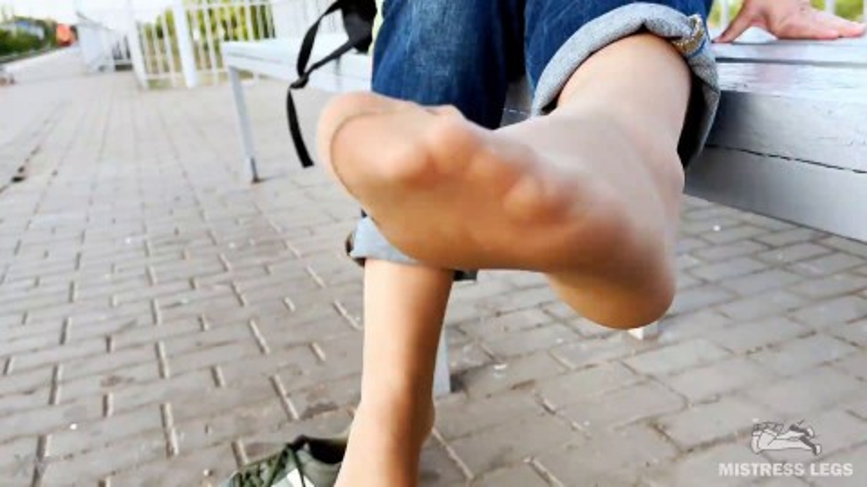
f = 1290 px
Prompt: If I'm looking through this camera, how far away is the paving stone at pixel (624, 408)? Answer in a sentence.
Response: The range from the camera to the paving stone at pixel (624, 408) is 1.82 m.

